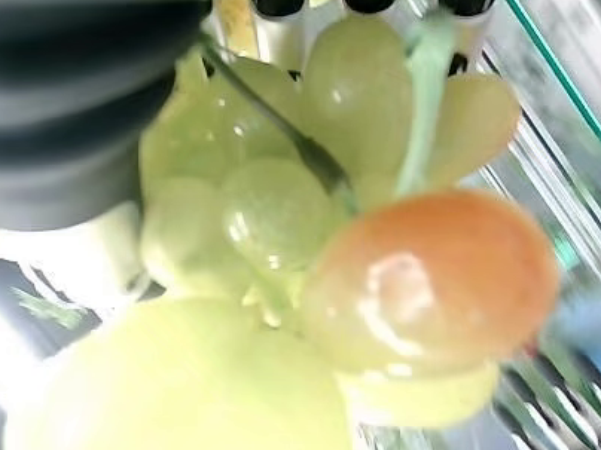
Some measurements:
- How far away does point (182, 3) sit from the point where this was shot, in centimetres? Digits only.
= 5.9
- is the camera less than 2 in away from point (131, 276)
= No.
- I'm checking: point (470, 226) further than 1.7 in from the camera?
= Yes.
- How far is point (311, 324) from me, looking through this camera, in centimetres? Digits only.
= 8.4
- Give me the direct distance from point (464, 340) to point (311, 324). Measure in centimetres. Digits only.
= 2.6
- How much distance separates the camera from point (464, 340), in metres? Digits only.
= 0.072
